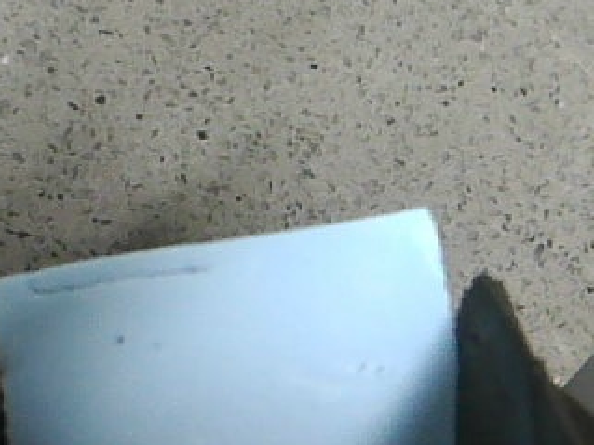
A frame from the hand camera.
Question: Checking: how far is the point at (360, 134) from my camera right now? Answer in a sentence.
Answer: Seen from the camera, the point at (360, 134) lies at a depth of 266 millimetres.

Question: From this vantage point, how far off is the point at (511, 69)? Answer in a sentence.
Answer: From the viewpoint of this photo, the point at (511, 69) is 281 millimetres away.

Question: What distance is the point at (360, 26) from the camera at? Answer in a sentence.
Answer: In camera coordinates, the point at (360, 26) has a depth of 272 millimetres.

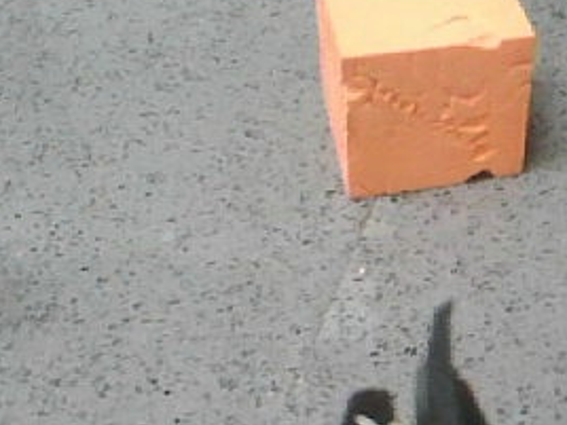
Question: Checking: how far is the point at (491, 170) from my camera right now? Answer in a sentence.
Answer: Seen from the camera, the point at (491, 170) lies at a depth of 355 millimetres.

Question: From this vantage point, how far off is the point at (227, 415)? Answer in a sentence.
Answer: From the viewpoint of this photo, the point at (227, 415) is 298 millimetres away.

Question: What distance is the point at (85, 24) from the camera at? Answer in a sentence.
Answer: In camera coordinates, the point at (85, 24) has a depth of 452 millimetres.

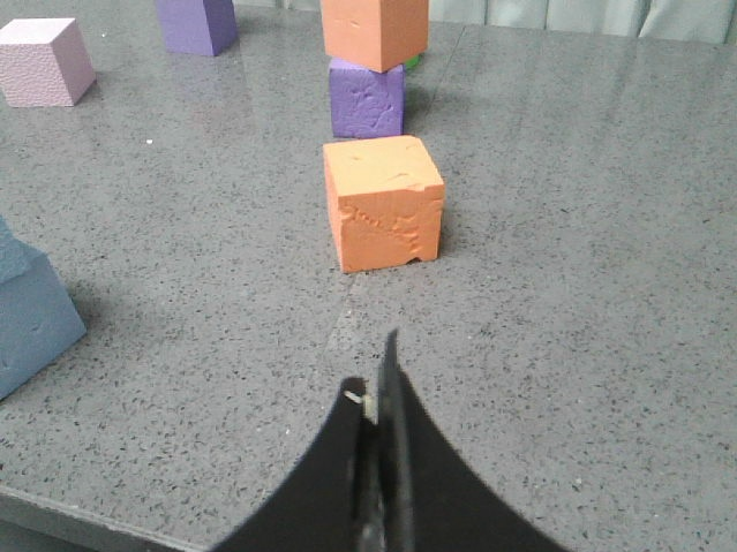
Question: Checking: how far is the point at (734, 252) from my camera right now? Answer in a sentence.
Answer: Seen from the camera, the point at (734, 252) lies at a depth of 368 millimetres.

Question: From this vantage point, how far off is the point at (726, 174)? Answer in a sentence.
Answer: From the viewpoint of this photo, the point at (726, 174) is 435 millimetres away.

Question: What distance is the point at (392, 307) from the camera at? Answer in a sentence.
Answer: In camera coordinates, the point at (392, 307) has a depth of 336 millimetres.

